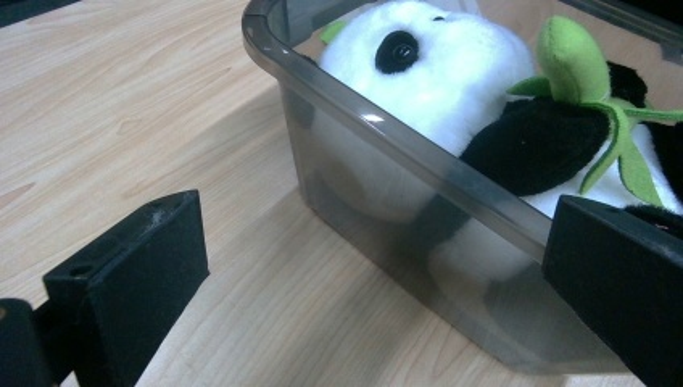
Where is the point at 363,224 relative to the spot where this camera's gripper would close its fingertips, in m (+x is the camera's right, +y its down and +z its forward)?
(0.003, 0.010, 0.089)

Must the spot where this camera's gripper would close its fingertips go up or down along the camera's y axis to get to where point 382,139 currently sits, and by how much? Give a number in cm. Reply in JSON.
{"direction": "up", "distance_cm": 2.6}

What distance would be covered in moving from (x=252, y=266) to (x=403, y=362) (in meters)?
0.107

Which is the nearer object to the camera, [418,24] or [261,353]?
[418,24]

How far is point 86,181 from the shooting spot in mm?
246

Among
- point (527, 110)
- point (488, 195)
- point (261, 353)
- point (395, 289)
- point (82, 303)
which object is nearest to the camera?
point (82, 303)

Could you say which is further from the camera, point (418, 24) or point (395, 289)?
point (395, 289)

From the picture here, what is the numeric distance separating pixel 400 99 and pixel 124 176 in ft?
0.682

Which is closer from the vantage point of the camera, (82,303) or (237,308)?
(82,303)

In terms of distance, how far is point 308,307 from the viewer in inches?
8.26

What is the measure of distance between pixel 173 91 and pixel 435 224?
10.27 inches

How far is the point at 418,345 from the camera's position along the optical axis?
0.664 ft

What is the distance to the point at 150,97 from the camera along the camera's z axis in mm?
296

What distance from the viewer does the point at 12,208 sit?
0.230 m

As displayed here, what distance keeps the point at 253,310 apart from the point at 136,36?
0.301 metres

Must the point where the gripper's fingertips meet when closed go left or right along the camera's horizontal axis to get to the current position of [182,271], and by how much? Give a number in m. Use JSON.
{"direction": "left", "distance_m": 0.045}

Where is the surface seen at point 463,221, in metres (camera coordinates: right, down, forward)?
(0.048, 0.011, 0.137)

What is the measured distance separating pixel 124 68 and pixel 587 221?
36.6 cm

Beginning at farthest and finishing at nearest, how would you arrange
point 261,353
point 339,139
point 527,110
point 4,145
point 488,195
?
point 4,145 > point 261,353 > point 339,139 > point 527,110 > point 488,195

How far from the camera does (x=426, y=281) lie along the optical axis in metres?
0.193

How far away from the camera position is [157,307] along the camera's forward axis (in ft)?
0.231

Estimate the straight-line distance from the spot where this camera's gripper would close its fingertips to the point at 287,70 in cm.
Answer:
6.5

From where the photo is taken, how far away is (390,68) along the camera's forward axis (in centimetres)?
16.3

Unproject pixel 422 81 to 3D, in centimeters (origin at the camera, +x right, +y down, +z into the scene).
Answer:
(3.6, -5.0, 15.5)

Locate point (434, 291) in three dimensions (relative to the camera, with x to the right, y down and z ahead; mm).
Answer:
(52, 54, 194)

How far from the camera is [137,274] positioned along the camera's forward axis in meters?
0.065

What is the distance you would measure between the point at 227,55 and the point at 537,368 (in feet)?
1.124
